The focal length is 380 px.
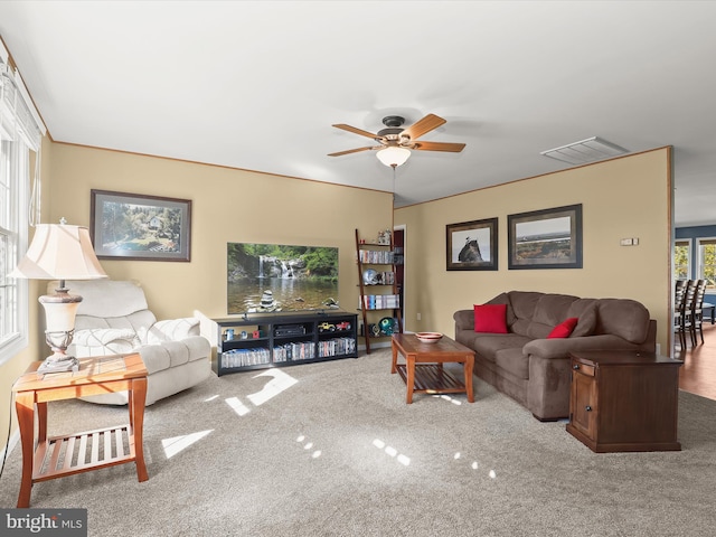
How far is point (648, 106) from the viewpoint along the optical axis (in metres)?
3.00

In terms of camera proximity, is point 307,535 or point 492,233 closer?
point 307,535

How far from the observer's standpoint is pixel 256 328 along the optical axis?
15.8ft

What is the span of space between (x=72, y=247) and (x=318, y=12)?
5.94 feet

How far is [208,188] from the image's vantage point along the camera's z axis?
464 cm

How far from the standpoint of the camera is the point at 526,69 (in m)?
2.47

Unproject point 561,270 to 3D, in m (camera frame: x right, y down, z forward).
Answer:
(2.58, 0.02, 4.89)

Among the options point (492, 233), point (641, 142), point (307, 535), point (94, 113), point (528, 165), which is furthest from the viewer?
point (492, 233)

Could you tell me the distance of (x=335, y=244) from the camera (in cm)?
554

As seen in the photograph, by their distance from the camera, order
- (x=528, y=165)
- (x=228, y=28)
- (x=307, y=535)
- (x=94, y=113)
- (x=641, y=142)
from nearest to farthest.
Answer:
(x=307, y=535), (x=228, y=28), (x=94, y=113), (x=641, y=142), (x=528, y=165)

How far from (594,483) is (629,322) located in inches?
67.5

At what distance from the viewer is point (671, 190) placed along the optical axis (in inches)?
155

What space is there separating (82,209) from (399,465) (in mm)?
3950

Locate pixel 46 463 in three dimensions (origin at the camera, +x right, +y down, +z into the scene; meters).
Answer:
(-1.79, 1.12, 2.20)

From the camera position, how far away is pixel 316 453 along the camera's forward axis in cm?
243

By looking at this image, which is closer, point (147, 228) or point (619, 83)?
point (619, 83)

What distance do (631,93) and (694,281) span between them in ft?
15.8

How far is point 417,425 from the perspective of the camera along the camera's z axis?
2.87m

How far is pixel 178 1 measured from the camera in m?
1.88

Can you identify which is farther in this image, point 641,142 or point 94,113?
point 641,142

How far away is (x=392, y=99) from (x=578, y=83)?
50.6 inches

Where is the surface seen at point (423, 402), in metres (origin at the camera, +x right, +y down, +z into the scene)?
(0.57, 1.17, 3.37)

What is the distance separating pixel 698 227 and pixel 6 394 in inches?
487
